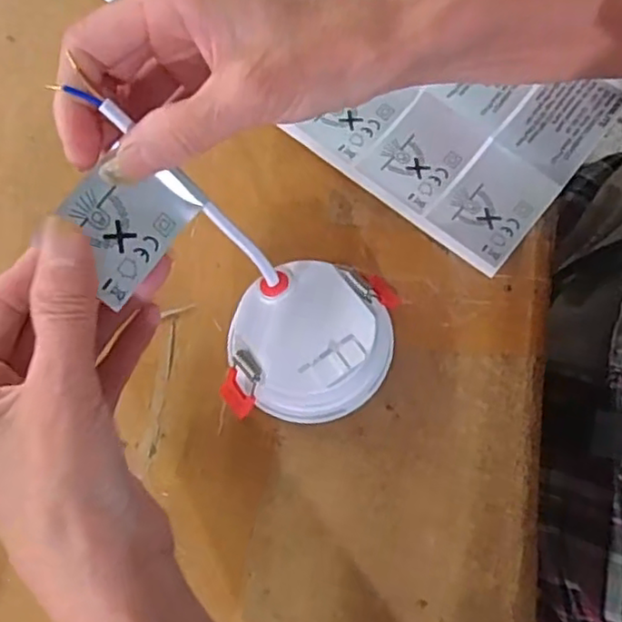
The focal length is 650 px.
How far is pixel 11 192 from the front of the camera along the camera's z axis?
32.1 cm

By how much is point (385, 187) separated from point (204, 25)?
12.5 centimetres

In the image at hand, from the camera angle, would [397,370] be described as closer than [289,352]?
No

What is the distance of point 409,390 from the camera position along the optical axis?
0.971 feet

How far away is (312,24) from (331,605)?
8.92 inches

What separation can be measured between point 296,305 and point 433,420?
0.08 meters

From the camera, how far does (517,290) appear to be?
12.17 inches

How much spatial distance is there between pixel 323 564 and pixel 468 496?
6.9cm

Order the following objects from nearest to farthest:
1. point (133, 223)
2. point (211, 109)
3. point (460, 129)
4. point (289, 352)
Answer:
point (211, 109)
point (133, 223)
point (289, 352)
point (460, 129)

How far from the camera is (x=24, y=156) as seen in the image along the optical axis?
32.5cm

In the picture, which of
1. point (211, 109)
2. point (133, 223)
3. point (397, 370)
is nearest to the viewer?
point (211, 109)

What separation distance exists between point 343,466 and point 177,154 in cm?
15.0

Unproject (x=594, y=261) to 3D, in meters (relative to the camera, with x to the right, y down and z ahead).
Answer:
(0.162, -0.029, 0.378)

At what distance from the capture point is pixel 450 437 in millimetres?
291

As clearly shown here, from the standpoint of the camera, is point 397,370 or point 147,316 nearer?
point 147,316

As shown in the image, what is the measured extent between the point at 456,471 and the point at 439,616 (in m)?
0.06

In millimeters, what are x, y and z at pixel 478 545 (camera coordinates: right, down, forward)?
(71, 100, 281)

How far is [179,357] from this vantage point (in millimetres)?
300

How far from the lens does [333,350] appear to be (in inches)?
10.55

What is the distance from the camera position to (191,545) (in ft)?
0.92

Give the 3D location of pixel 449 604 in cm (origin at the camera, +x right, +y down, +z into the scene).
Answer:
(5.8, 12.2, 27.5)

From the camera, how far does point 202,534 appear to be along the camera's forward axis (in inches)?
11.06
